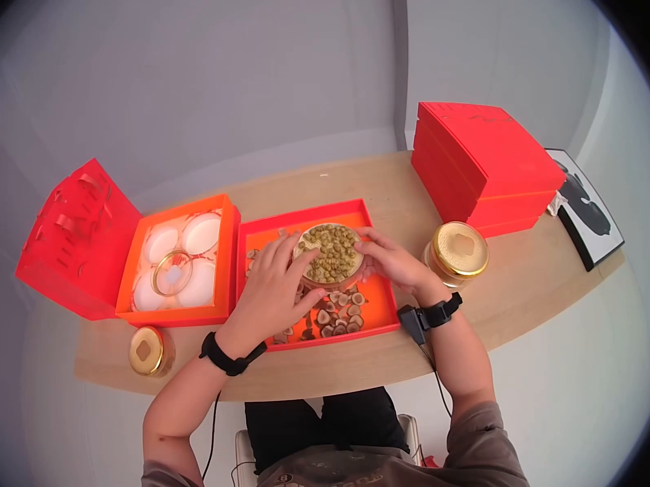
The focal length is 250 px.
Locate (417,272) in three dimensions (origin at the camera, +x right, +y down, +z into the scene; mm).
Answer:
(142, 42, 362)

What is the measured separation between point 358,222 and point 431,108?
329mm

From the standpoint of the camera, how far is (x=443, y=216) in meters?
0.54

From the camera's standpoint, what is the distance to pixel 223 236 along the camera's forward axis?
48.9 cm

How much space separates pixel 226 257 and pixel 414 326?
1.243 ft

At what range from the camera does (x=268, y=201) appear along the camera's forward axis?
0.66 meters

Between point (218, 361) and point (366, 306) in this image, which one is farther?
point (366, 306)

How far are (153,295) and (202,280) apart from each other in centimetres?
14.0

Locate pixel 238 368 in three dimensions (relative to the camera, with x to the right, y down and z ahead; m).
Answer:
(-0.118, 0.175, 0.302)

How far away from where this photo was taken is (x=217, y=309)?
406 millimetres

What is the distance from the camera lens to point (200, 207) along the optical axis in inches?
22.23

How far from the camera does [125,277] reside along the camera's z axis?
459 mm

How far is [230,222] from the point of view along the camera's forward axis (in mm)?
534

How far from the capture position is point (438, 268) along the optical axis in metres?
0.41

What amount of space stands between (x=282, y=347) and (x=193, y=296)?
0.726ft

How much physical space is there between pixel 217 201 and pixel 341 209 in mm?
294

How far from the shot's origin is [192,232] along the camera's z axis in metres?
0.56

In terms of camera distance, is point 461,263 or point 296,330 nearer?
point 461,263

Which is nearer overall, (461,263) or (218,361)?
(218,361)

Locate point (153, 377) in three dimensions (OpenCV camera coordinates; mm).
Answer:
(-365, 289, 386)

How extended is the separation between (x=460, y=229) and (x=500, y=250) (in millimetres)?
159
